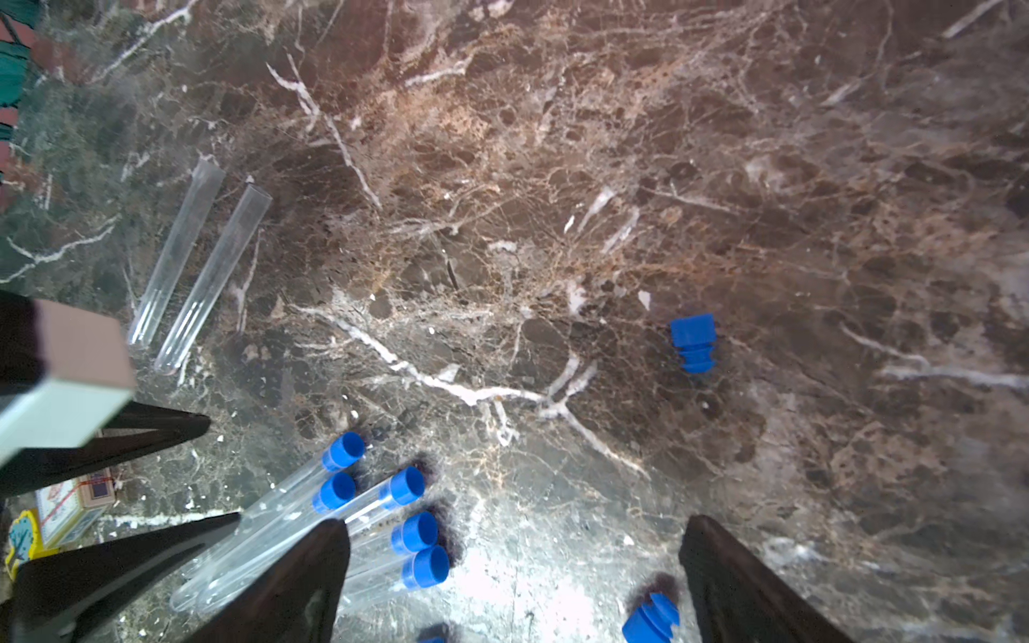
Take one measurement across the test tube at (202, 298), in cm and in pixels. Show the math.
True size ~ 15.2 cm
Edge pixels: (163, 372), (261, 190)
Size in the image = sqrt((261 - 163)**2 + (372 - 190)**2) = 207 px
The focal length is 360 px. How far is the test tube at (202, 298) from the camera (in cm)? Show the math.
Distance = focal length * true size / size in the image = 360 * 15.2 / 207 = 26.4 cm
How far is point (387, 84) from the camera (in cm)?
22.8
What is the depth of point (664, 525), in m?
0.15
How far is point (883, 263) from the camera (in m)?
0.13
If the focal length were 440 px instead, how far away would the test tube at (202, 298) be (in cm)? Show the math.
Distance = focal length * true size / size in the image = 440 * 15.2 / 207 = 32.3 cm
